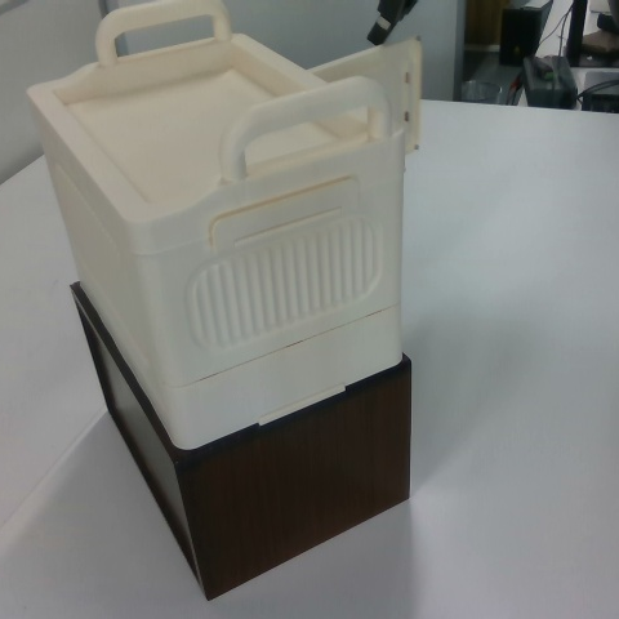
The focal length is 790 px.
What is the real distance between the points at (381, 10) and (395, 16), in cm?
2.2
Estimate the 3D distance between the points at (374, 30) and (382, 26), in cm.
1.1
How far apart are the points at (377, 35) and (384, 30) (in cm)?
1.3
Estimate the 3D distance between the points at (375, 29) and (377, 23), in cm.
0.7
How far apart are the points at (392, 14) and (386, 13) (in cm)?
1.2
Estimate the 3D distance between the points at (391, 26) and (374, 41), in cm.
3.0
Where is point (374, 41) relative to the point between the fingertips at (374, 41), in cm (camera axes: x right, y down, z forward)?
-0.1, 0.2, -0.7
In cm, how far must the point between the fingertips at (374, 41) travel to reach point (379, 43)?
1.1
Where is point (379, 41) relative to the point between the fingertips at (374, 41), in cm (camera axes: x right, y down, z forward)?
0.6, 0.3, -0.9
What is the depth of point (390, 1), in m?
0.950
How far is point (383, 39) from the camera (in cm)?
101.7
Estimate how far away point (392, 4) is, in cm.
95.0
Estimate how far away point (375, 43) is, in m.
1.023
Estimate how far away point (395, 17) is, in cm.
96.9
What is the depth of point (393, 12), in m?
0.961
